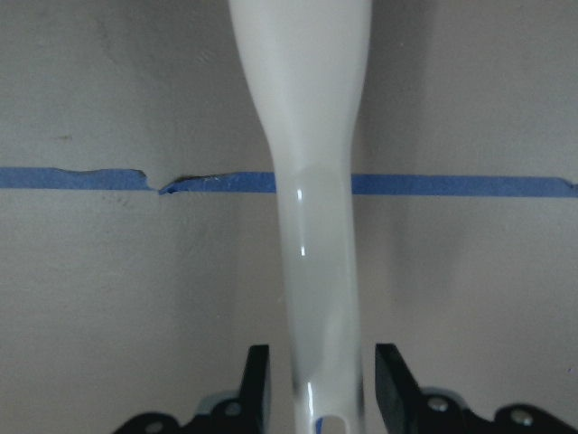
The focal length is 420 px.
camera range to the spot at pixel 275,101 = 11.7 cm
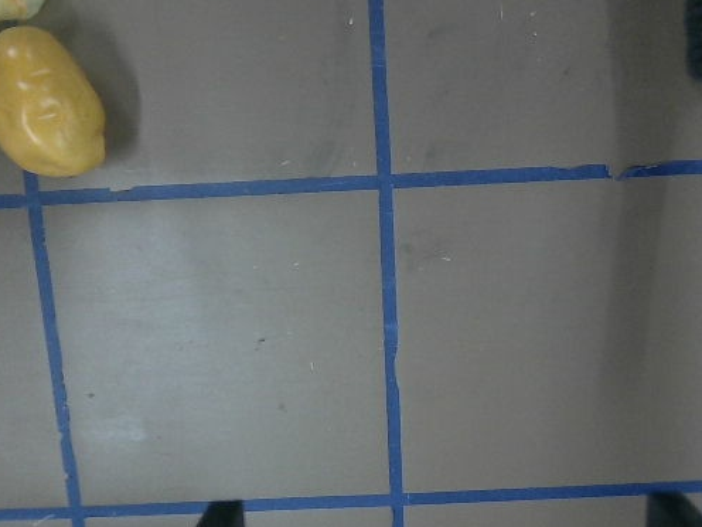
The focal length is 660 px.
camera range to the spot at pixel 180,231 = 46.7 cm
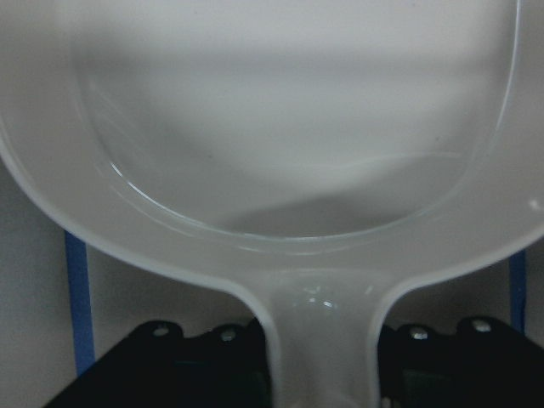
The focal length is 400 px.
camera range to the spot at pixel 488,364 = 9.2 cm
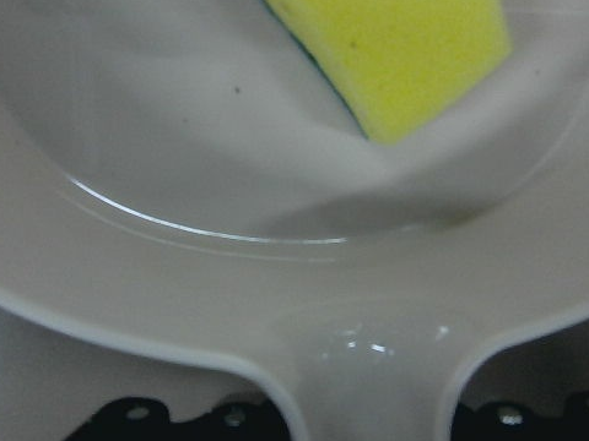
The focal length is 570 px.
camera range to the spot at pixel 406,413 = 10.9 cm
